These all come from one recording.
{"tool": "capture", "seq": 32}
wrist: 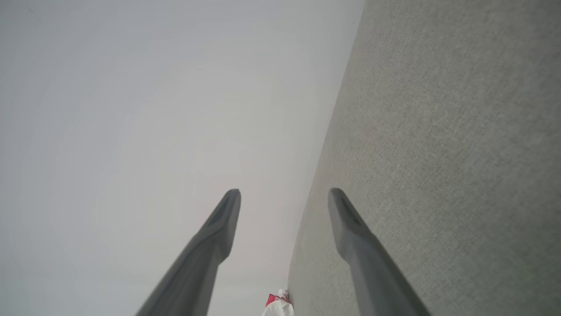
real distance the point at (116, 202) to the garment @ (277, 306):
21.1 inches
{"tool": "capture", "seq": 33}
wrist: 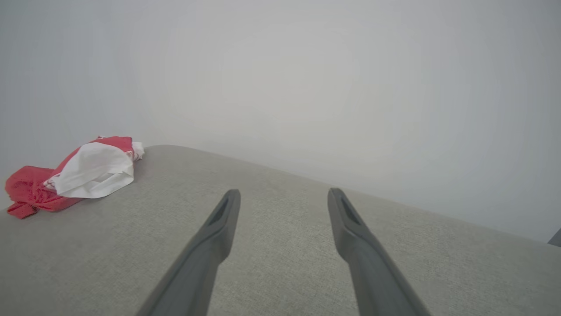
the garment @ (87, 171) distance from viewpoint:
14.2 inches
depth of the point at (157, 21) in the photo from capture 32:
17.2 inches
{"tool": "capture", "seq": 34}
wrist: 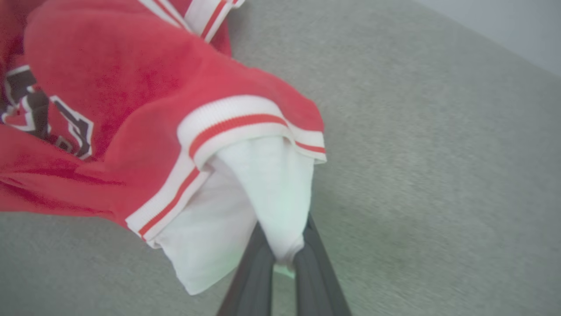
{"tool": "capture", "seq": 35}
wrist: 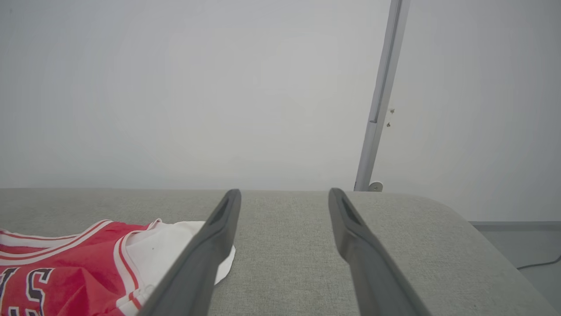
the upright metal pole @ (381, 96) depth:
20.7 inches
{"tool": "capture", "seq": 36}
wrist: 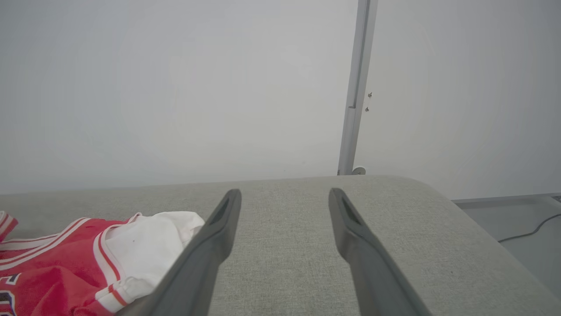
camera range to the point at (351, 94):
21.1 inches
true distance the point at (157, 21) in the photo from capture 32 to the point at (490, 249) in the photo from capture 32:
23.4 inches
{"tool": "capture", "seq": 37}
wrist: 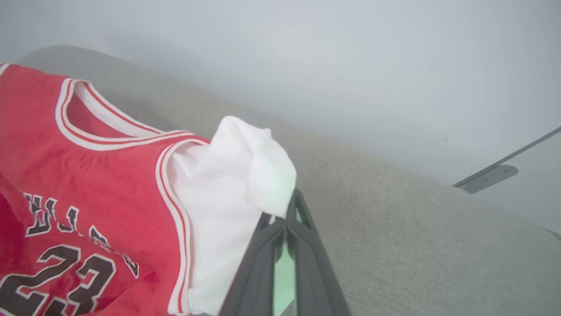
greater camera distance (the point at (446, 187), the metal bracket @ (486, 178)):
The metal bracket @ (486, 178)
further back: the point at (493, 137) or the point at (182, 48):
The point at (182, 48)
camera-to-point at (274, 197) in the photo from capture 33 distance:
14.3 inches
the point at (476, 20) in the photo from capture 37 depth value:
9.4 inches
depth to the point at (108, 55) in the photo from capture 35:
17.4 inches
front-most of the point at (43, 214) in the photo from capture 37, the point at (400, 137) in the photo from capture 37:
The point at (43, 214) in the photo from capture 37
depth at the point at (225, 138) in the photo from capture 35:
21.1 inches
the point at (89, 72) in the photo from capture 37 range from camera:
15.9 inches
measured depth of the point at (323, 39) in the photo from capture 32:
19.3 inches
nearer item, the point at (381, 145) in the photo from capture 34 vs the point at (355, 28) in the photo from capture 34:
The point at (381, 145) in the photo from capture 34
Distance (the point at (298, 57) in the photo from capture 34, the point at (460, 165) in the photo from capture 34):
6.4 inches
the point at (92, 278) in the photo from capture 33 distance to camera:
9.8 inches
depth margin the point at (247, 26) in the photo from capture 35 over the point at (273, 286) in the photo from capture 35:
7.7 inches
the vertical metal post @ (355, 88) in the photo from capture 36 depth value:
20.9 inches
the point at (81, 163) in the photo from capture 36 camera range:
20.7 inches
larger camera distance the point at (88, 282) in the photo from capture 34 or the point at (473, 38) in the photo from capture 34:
The point at (473, 38) in the photo from capture 34
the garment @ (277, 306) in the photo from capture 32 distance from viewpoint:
21.0 inches
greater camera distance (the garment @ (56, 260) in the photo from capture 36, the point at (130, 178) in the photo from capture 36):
The point at (130, 178) in the photo from capture 36
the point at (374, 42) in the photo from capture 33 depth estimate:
15.5 inches
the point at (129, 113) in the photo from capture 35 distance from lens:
19.5 inches
